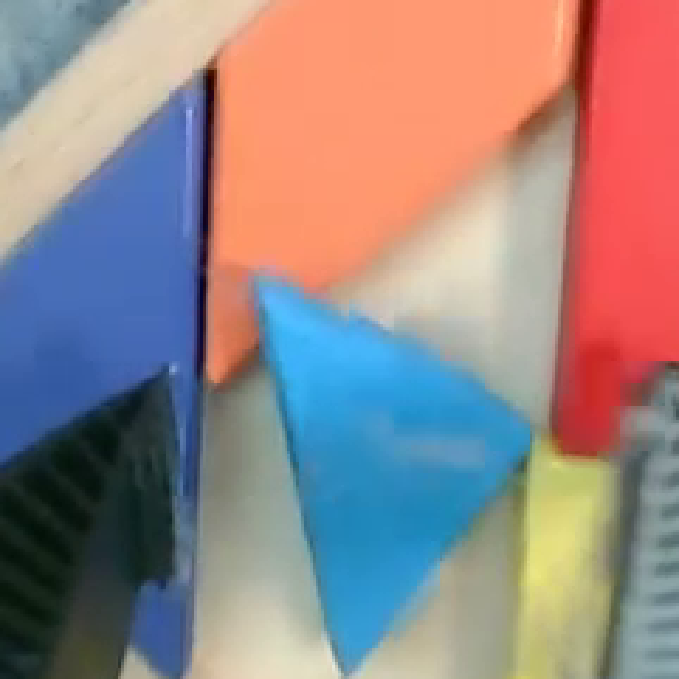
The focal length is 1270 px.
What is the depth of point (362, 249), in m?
0.13
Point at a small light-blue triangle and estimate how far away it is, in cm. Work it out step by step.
Position in the image: (404, 449)
Endpoints: (298, 477), (529, 425)
Size in the image = sqrt((529 - 298)**2 + (477 - 425)**2) = 237 px
Physical size ~ 2.5 cm
Depth = focal length * physical size / size in the image = 1270 * 2.5 / 237 = 13.4 cm
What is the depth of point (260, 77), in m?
0.13
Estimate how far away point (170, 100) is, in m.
0.13
